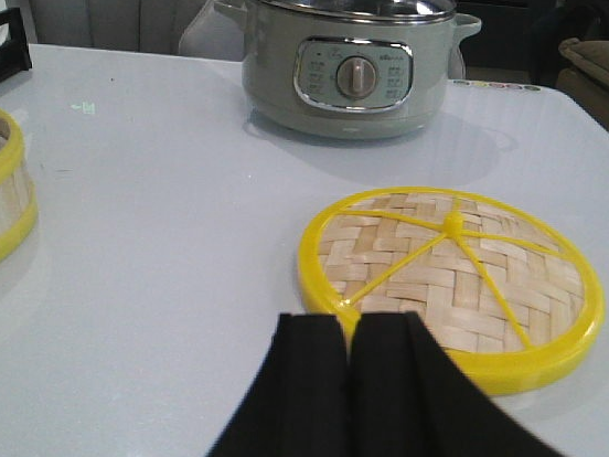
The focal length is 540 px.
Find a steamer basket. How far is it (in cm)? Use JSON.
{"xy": [13, 191], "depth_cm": 39.5}
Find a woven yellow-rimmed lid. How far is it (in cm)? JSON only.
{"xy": [509, 297], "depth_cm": 35.4}
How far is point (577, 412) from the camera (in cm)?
31.6
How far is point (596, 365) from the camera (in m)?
0.349
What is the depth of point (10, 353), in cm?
31.6
